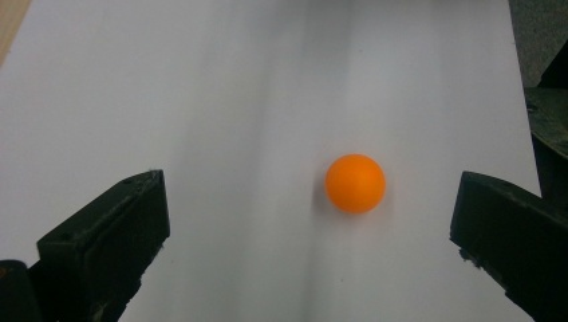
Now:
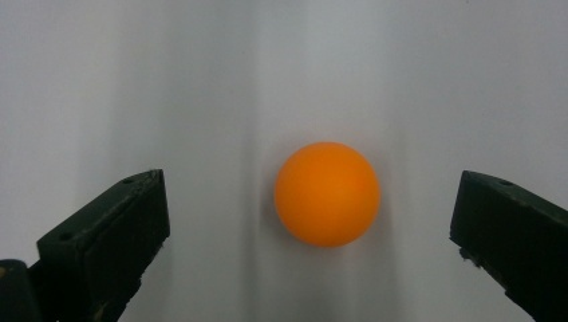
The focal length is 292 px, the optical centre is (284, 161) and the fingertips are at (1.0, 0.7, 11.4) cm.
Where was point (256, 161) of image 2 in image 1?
[307, 167]
